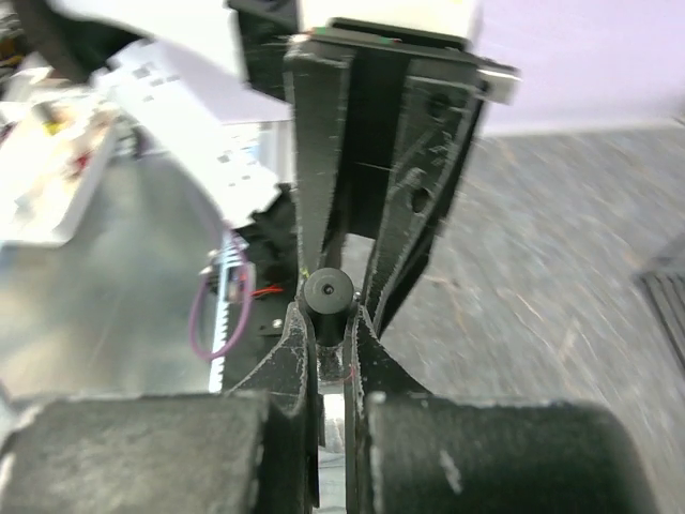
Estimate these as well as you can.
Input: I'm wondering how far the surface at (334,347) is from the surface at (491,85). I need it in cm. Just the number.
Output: 10.3
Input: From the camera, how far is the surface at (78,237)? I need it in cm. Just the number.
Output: 62.9
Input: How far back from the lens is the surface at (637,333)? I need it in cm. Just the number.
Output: 52.6
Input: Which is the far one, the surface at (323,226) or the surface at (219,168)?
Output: surface at (219,168)
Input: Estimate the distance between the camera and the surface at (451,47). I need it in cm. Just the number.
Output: 14.3
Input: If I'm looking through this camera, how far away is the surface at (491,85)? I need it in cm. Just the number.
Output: 14.1
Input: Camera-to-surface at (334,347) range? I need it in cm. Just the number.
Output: 13.4
